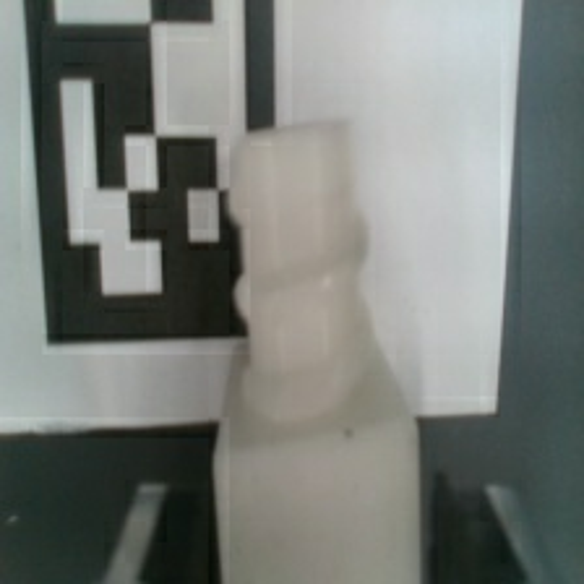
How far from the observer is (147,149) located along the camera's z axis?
0.272 ft

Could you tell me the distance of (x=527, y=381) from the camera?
0.094 metres

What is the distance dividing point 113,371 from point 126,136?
2.8cm

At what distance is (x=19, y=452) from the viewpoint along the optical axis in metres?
0.090

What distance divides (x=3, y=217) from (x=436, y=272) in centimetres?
9.0

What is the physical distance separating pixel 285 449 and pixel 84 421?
0.180ft

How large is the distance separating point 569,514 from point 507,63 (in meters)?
0.063

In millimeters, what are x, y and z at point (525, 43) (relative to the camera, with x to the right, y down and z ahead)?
(47, -28, 84)

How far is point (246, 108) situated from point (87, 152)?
0.032 metres

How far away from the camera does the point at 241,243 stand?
0.283 ft

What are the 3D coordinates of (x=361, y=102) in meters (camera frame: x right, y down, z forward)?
(0.013, -0.021, 0.084)

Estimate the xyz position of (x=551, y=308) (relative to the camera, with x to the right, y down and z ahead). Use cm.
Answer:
(5.7, 0.3, 9.2)

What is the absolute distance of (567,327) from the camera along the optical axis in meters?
0.093

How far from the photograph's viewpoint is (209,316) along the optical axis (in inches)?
3.47

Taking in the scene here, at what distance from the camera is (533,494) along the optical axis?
0.322 feet

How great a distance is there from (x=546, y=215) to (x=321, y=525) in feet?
0.215

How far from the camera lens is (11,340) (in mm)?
86

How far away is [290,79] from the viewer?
0.083 metres
